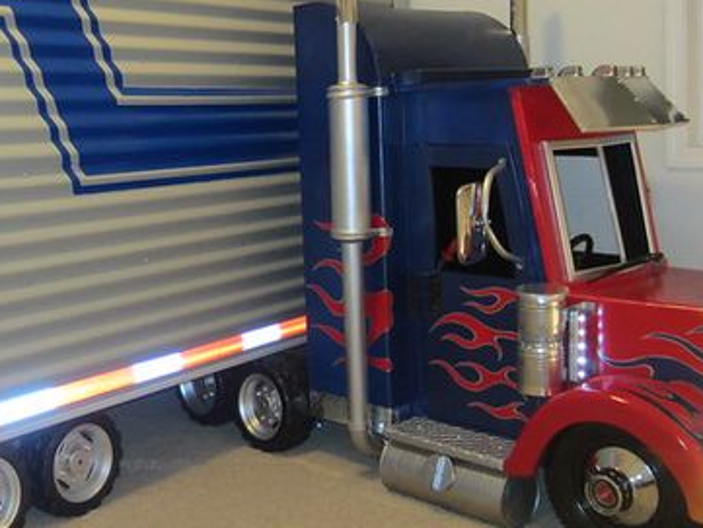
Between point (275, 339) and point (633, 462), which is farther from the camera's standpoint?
point (275, 339)

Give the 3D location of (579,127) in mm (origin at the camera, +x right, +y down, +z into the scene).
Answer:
(756, -461, 3401)

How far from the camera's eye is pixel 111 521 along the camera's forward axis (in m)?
3.56

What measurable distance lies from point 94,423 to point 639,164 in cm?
228

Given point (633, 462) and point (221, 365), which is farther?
point (221, 365)

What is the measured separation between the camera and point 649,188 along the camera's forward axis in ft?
14.1

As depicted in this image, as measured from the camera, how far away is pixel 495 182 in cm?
358

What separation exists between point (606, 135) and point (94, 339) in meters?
2.03

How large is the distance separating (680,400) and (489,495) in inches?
28.2

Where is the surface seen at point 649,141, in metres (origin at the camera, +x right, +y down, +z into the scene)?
(1.31, -0.55, 4.53)

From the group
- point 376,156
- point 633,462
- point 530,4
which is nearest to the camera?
point 633,462

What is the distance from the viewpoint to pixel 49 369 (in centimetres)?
332

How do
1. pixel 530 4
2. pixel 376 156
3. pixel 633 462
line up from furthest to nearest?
pixel 530 4 → pixel 376 156 → pixel 633 462

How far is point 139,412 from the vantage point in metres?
4.78

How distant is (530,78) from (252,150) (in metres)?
1.20

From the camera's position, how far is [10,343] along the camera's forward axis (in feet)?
10.4

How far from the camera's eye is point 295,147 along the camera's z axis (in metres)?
4.36

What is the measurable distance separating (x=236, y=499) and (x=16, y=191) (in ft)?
4.72

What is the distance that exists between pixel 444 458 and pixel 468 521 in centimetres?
22

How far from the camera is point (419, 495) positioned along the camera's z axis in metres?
3.72

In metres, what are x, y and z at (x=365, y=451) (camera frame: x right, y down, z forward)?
(0.04, 0.72, 3.91)

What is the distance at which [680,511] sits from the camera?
3.16m

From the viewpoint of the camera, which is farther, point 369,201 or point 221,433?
point 221,433
